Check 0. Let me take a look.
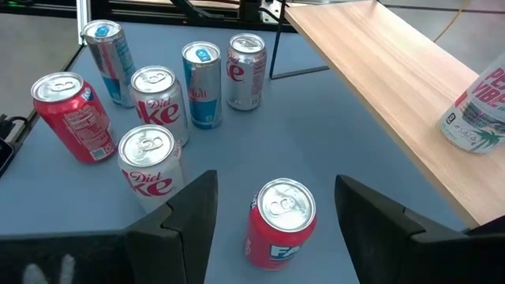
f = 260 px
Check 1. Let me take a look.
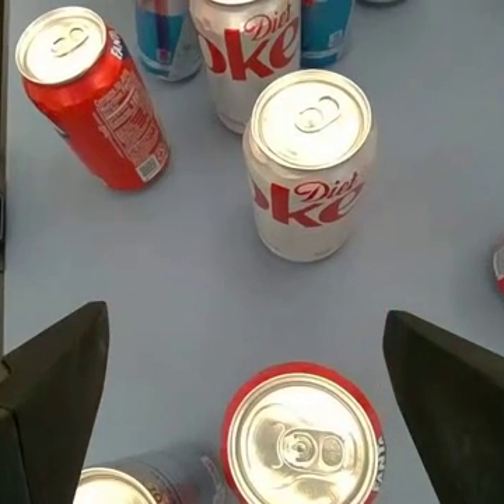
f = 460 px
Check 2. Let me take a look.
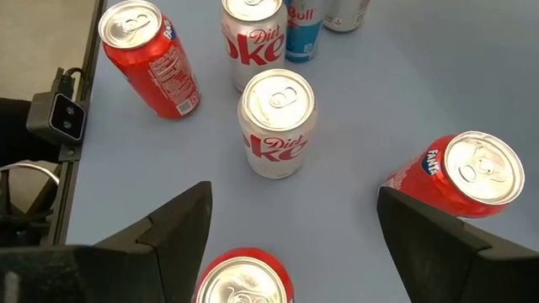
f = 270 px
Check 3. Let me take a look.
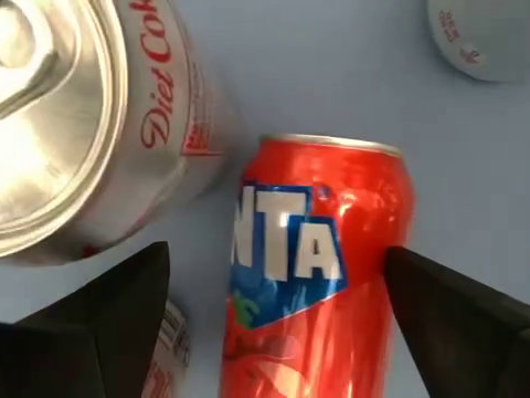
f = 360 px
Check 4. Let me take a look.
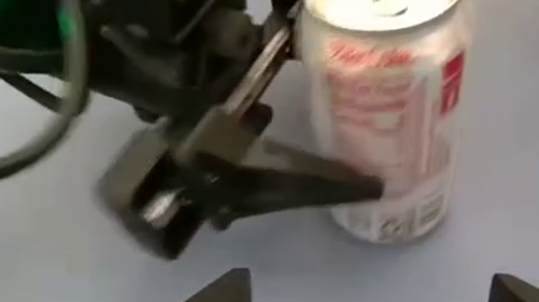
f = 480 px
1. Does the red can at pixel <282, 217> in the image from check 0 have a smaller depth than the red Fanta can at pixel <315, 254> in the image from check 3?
no
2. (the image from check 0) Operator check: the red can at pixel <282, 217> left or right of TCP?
right
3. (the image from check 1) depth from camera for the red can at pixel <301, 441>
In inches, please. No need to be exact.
~7 inches
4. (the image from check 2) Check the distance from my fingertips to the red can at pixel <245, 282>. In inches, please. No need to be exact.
~3 inches
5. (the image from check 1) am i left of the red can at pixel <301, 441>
yes
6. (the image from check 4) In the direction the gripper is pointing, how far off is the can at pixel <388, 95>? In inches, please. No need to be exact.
~3 inches
